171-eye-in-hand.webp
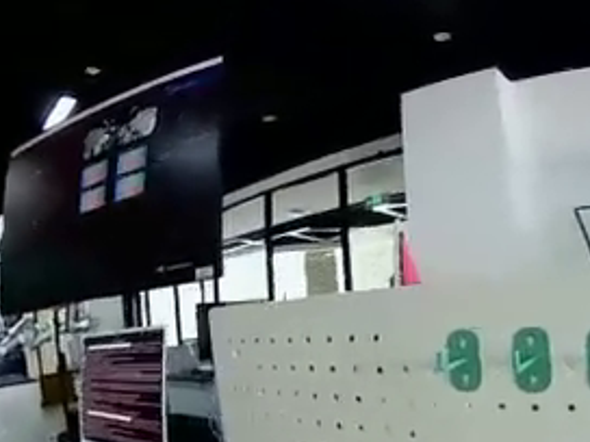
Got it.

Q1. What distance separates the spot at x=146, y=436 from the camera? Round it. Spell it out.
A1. seventy-two centimetres

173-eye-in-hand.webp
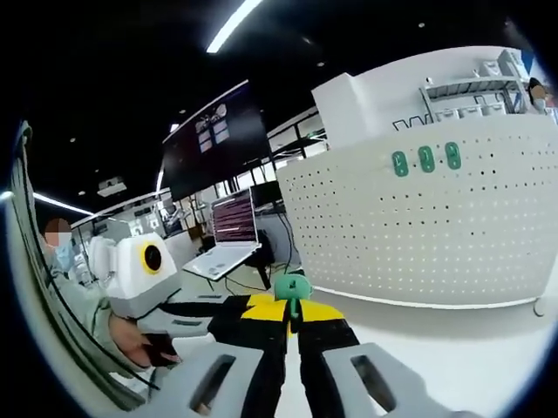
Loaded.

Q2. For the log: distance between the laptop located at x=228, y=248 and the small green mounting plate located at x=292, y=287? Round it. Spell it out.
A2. seventy-six centimetres

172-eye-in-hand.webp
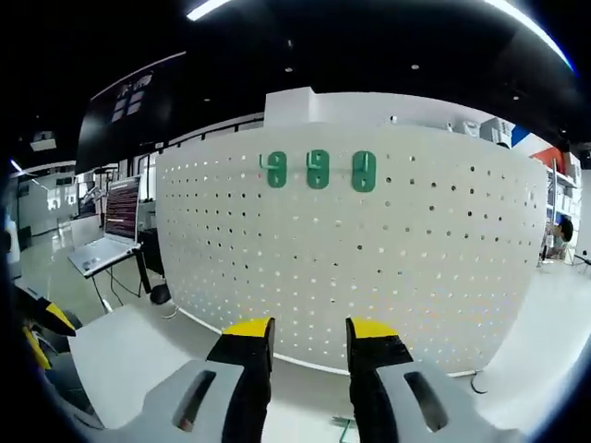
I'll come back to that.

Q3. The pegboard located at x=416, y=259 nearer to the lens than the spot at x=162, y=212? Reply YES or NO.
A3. YES

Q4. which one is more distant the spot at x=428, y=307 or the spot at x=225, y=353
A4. the spot at x=428, y=307

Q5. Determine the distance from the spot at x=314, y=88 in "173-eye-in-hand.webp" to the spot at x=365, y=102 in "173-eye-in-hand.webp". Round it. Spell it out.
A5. ninety-one centimetres

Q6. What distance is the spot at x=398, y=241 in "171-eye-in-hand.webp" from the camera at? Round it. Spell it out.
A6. two hundred eighty-five centimetres

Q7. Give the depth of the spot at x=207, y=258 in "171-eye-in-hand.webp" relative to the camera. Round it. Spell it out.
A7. sixty-six centimetres

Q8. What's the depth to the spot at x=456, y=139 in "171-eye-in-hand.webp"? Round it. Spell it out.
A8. two hundred eighty centimetres

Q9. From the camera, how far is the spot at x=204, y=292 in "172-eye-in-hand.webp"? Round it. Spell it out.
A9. thirty-two centimetres

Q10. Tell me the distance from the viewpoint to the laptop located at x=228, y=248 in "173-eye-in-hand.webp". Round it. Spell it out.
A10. eighty-two centimetres

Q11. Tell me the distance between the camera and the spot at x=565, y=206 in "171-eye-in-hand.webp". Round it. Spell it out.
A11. two hundred forty-three centimetres

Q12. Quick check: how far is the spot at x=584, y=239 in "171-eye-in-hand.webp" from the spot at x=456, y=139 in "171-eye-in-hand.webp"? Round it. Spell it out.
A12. one hundred three centimetres

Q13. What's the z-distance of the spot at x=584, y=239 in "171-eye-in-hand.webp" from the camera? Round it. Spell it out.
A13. two hundred thirty-one centimetres

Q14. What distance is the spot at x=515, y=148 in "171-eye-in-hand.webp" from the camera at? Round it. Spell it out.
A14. two hundred sixty centimetres

